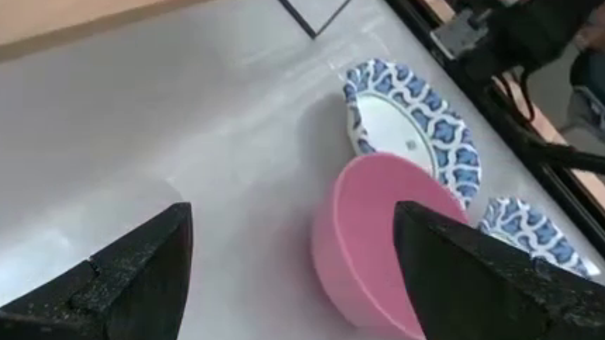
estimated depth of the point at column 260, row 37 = 49.2 cm.
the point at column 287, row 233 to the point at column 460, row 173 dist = 25.4 cm.
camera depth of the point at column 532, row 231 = 56.2 cm.
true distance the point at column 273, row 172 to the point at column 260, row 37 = 16.9 cm.
